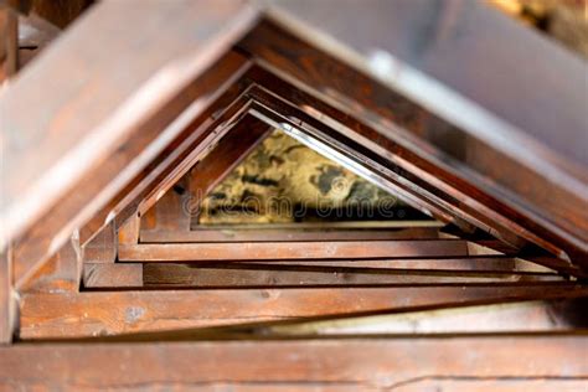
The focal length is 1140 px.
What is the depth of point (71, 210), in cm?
195.3
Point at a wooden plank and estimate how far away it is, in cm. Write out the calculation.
Pixel: (288, 277)
Endpoints: (83, 273), (560, 277)
Size in pixels = √((560 - 83)² + (277 - 273)²) = 477 px
Actual size ≈ 115.0 cm
Depth = focal length · actual size / size in pixels = 1140 · 115.0 / 477 = 274.8 cm
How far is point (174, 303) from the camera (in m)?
2.356
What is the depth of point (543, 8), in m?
1.697
